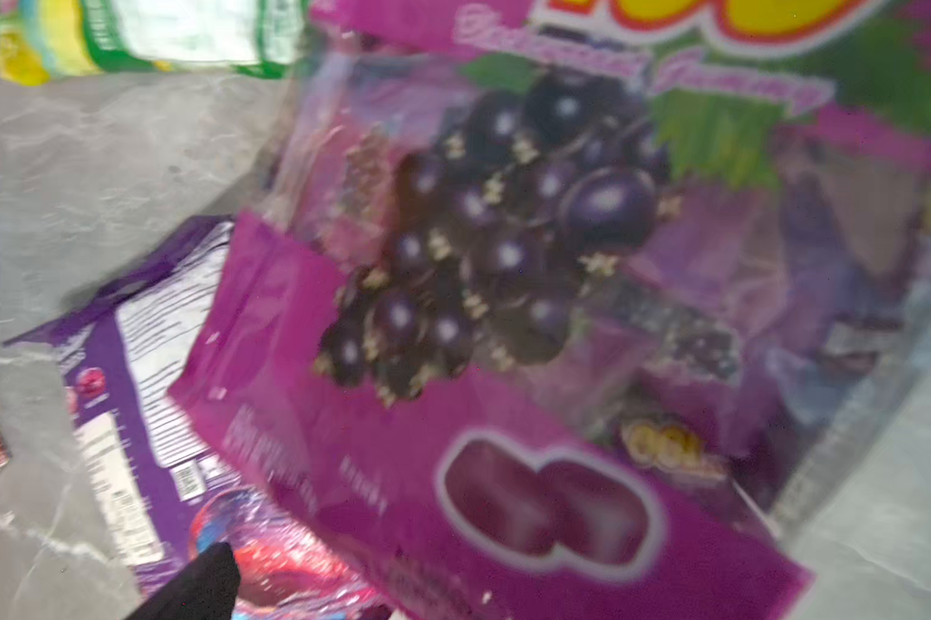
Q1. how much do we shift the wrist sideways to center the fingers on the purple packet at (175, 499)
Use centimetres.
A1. 9.5 to the left

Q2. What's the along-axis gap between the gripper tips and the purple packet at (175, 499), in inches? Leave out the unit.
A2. 1.9

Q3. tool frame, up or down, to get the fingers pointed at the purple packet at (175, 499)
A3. down

